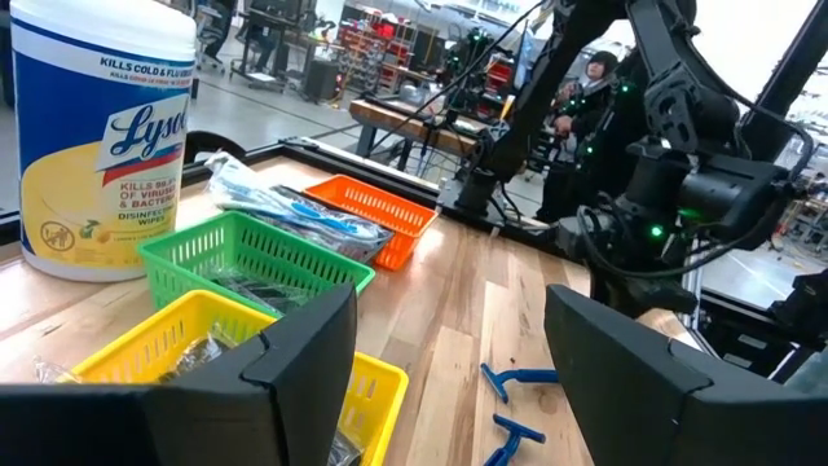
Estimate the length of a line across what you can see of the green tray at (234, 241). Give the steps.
Physical span ≈ 17.6 cm
Edge pixels: (142, 257), (374, 272)
Span in pixels = √((374 − 142)² + (272 − 257)²) = 232 px
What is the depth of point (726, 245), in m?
0.365
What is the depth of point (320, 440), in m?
0.076
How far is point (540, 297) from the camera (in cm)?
58.9
